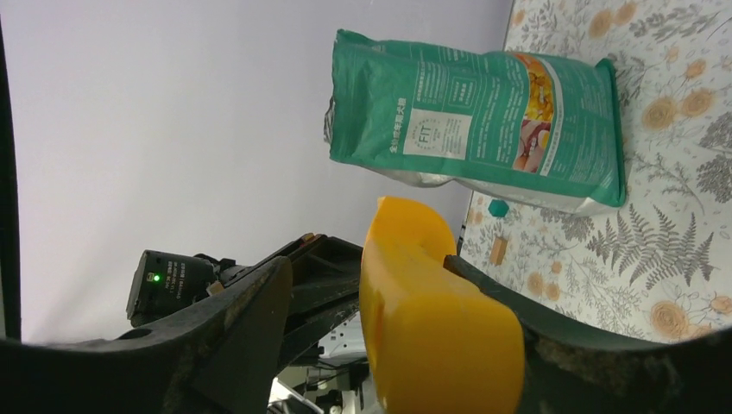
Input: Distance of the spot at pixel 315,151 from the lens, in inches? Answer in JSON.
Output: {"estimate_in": 32.8}
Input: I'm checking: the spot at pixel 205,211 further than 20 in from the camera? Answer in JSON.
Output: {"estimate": true}
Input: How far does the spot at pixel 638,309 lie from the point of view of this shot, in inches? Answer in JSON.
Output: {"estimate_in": 17.4}
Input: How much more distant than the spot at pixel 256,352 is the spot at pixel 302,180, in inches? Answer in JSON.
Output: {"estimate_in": 29.5}
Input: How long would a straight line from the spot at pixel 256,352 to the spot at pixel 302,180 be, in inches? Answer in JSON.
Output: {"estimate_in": 30.2}
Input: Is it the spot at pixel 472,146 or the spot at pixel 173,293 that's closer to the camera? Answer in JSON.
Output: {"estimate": "spot at pixel 173,293"}
